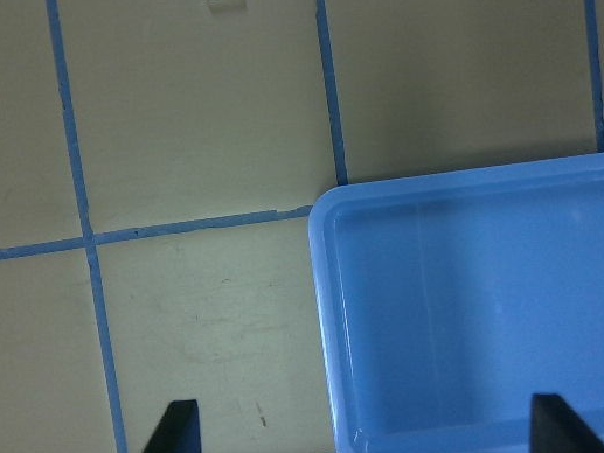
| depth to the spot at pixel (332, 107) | 494mm |
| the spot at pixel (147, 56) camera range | 495mm |
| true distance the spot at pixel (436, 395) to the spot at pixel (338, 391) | 98mm |
